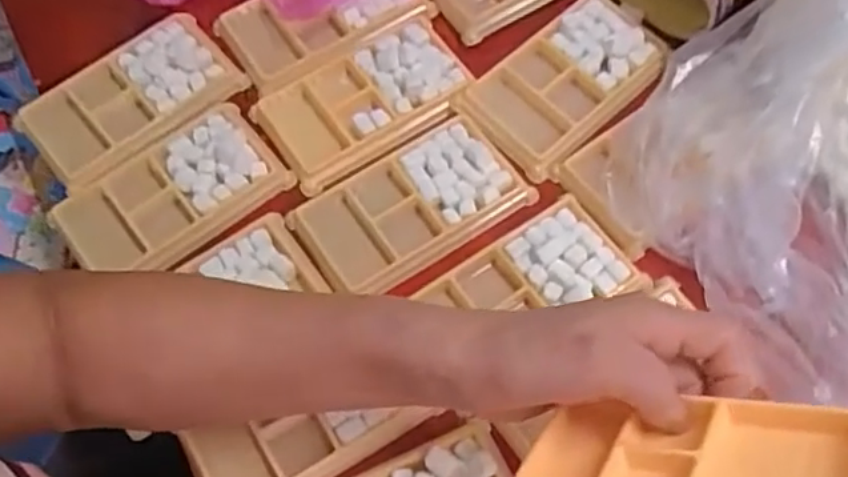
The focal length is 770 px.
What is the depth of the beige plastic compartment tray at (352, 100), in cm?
50.8
